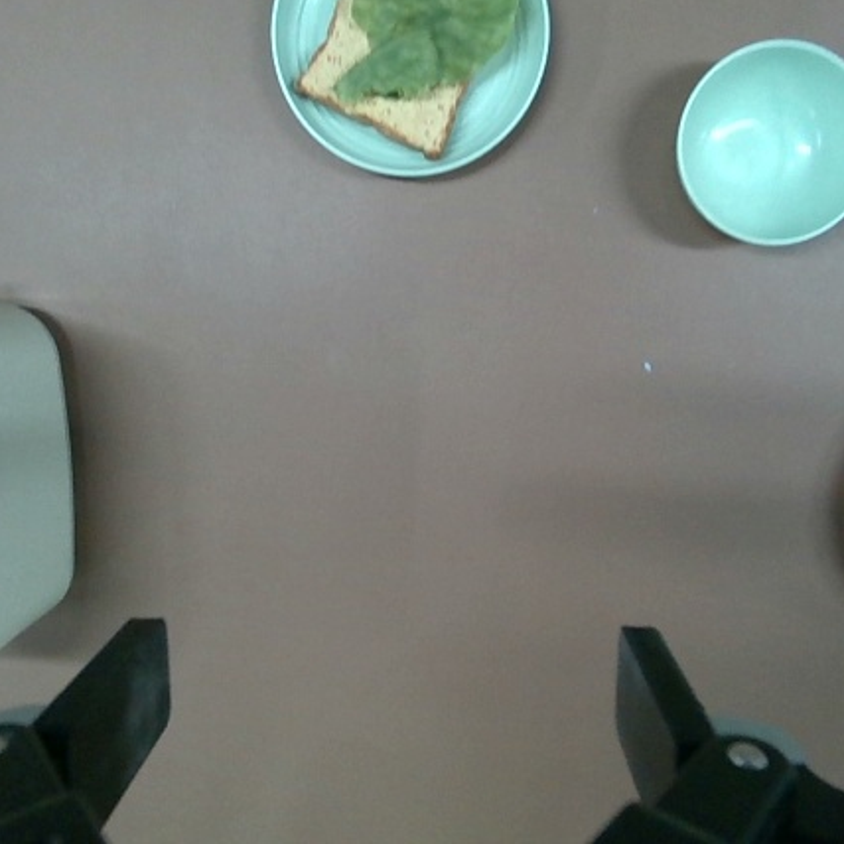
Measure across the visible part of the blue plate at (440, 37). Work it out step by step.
Physical size ≈ 19.8 cm
Edges: (273, 37), (549, 37)
Size in pixels = 549 − 273 = 276 px
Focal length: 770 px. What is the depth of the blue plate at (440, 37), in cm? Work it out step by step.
Distance = focal length × physical size ÷ size in pixels = 770 × 19.8 ÷ 276 = 55.2 cm
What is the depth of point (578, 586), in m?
0.605
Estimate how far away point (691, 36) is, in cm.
55.5
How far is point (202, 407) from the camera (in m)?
0.601
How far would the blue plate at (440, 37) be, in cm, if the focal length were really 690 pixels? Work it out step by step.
Distance = focal length × physical size ÷ size in pixels = 690 × 19.8 ÷ 276 = 49.5 cm
